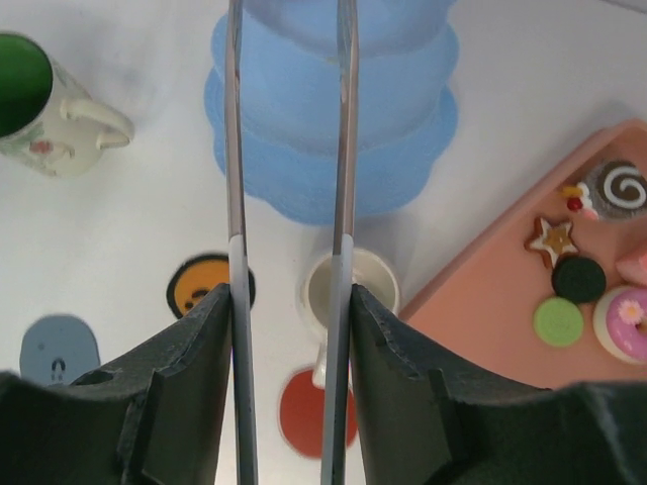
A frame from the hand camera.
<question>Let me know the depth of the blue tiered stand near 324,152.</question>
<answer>346 mm</answer>
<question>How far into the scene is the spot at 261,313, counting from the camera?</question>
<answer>443 mm</answer>
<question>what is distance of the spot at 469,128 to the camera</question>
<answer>478 mm</answer>
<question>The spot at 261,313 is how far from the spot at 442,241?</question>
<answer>201 mm</answer>
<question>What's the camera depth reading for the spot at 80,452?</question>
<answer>43 mm</answer>
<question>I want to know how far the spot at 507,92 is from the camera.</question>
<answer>485 mm</answer>
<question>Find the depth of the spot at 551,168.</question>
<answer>475 mm</answer>
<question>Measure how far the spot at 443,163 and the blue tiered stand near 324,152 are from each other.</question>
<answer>179 mm</answer>
